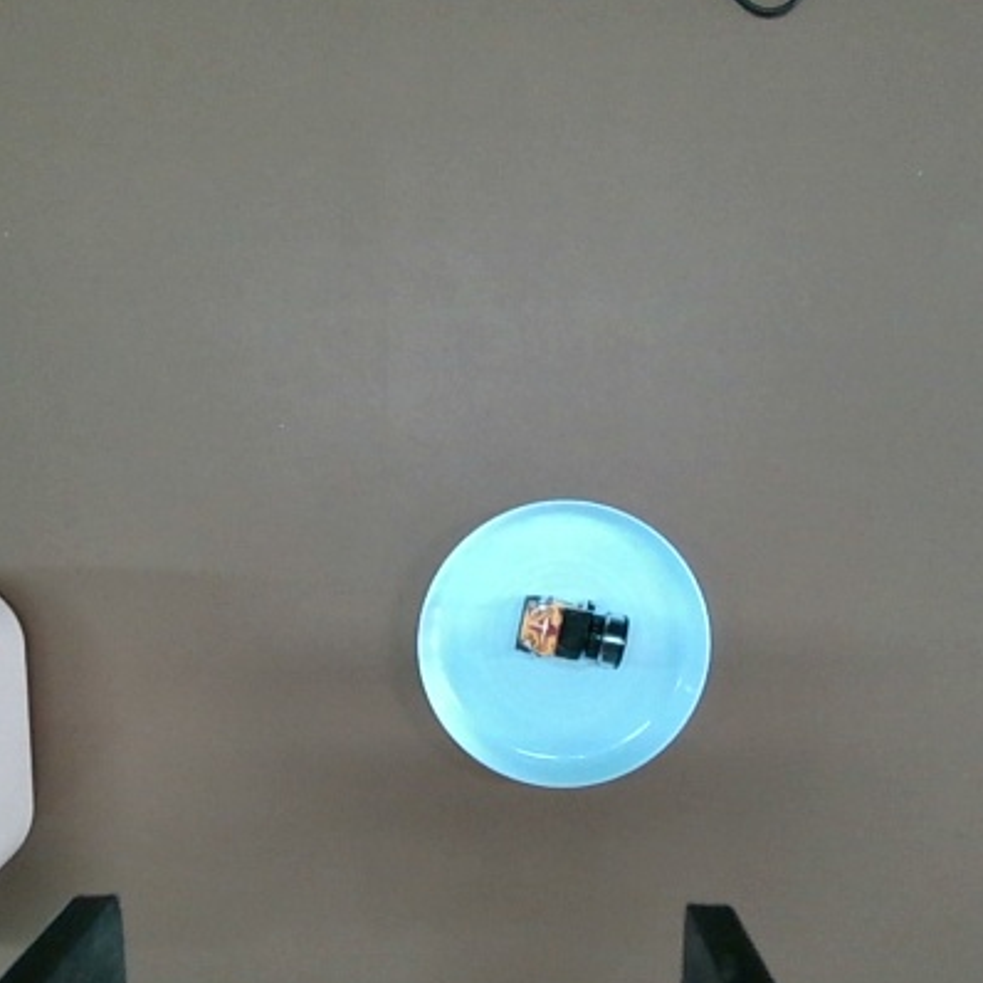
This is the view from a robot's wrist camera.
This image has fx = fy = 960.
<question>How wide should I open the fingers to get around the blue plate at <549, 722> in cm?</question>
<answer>18.4 cm</answer>
